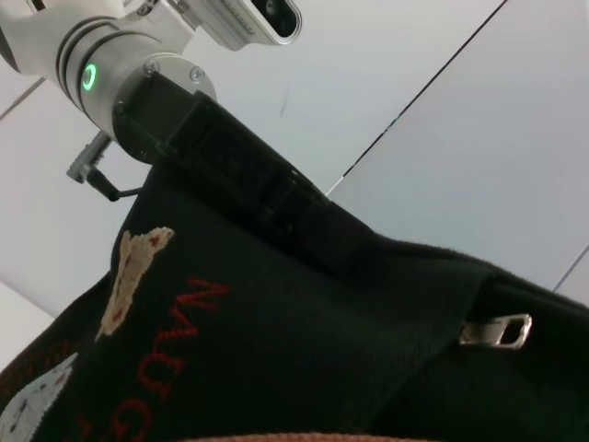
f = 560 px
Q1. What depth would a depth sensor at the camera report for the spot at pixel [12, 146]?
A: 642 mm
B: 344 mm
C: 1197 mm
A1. A

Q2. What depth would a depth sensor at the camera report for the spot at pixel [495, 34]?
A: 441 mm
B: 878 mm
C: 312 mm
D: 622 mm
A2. B

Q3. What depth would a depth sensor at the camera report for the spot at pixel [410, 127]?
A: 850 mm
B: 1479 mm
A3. A

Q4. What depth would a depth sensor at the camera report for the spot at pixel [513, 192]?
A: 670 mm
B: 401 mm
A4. A

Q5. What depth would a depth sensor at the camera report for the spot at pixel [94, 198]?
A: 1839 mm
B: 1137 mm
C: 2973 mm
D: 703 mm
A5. D

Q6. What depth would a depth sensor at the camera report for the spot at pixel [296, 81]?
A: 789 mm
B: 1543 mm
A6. A

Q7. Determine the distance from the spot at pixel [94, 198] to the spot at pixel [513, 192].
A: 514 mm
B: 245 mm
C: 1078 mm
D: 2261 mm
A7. A

